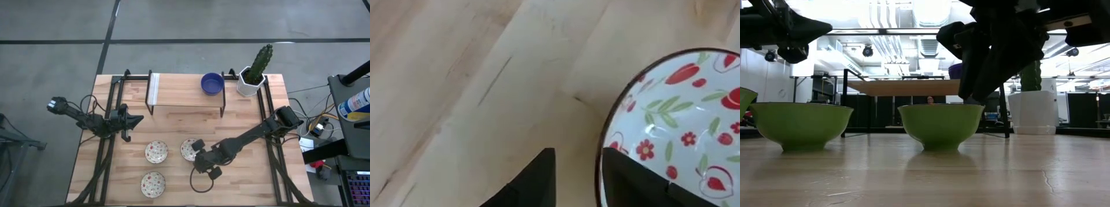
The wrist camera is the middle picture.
the patterned mini bowl seen at (708,148) left/right from fingers (centimetres; use signs: + is right):
8.4
remaining end effector advance to the patterned mini bowl seen at (708,148) (centimetres):
6.4
